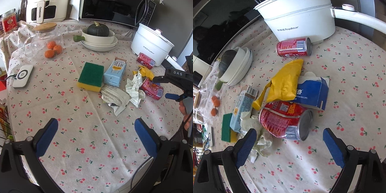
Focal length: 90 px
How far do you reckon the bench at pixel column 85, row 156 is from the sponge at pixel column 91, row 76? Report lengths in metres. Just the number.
0.192
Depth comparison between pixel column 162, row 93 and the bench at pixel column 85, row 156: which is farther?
pixel column 162, row 93
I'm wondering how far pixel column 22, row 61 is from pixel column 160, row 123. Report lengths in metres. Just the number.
0.544
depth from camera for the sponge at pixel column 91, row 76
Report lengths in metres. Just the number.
0.233
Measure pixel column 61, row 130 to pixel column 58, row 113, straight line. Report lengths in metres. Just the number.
0.039
